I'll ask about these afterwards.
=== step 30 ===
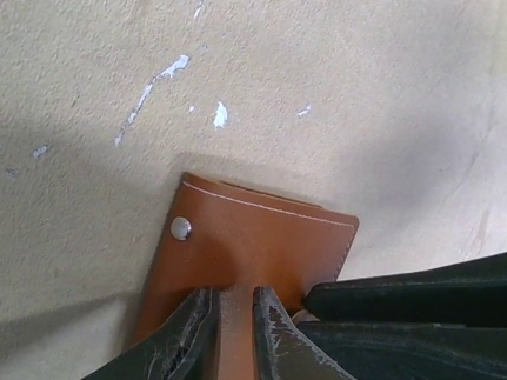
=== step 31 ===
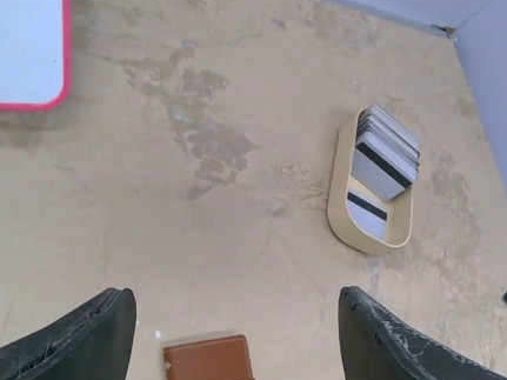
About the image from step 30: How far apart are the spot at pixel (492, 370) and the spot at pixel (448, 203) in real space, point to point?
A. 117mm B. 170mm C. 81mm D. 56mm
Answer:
B
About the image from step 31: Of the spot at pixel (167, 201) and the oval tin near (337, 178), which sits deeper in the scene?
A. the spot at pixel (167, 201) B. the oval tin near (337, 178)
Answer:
B
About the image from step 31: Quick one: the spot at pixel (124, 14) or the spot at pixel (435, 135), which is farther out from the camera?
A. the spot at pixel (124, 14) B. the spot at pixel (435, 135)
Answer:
B
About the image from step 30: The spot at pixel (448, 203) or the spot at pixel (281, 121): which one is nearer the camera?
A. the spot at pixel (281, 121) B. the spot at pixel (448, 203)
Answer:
A
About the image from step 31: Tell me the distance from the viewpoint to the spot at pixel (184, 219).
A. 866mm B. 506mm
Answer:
B
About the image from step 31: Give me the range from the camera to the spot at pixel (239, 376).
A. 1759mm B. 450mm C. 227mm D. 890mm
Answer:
B
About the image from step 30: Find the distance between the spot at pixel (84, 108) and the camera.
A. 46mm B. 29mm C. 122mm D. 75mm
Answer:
C
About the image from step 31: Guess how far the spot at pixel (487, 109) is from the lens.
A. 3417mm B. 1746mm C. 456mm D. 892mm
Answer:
D
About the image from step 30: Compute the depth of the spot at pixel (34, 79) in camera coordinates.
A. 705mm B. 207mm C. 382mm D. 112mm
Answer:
D
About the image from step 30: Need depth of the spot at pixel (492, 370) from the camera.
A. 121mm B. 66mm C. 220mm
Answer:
A
